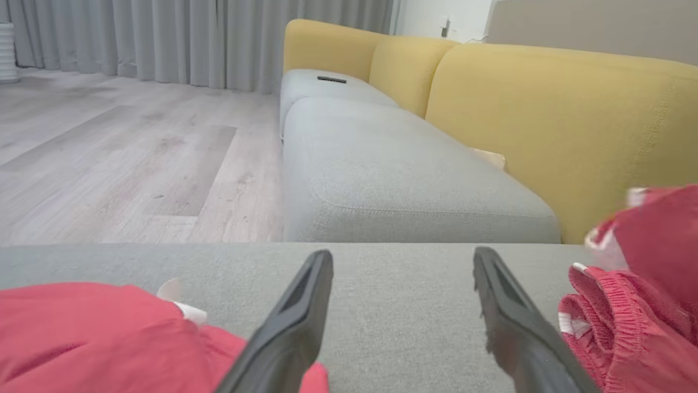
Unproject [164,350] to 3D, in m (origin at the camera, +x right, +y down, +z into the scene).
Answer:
(-0.096, 0.081, 0.196)

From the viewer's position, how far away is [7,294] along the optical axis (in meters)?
0.229

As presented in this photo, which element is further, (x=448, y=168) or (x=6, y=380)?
(x=448, y=168)

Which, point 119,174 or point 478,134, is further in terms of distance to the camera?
point 119,174

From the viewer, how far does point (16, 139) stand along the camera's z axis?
169.4 centimetres

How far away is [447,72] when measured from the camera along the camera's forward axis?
1491 mm

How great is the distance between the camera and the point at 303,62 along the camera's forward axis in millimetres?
2789

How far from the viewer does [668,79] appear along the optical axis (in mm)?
611

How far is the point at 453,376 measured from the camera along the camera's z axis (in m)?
0.246

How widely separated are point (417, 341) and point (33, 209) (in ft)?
4.336

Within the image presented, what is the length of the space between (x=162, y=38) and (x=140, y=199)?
2.563 meters

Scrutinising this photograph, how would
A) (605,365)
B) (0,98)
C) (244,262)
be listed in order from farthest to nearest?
(0,98)
(244,262)
(605,365)

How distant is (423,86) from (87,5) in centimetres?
300.8

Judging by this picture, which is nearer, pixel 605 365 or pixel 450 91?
pixel 605 365

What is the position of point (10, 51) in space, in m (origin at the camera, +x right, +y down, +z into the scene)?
(-2.189, -0.935, 2.639)

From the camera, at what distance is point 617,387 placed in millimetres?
217

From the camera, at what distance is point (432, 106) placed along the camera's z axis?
159.7 cm

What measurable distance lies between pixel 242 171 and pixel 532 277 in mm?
1442

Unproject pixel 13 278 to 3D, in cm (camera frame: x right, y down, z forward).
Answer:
(-28.6, 7.1, 33.5)

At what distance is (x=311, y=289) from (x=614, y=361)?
0.249m

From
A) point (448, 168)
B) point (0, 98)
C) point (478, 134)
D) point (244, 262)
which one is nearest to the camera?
point (244, 262)

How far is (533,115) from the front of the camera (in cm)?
92.2

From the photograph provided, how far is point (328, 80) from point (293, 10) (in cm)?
174.2
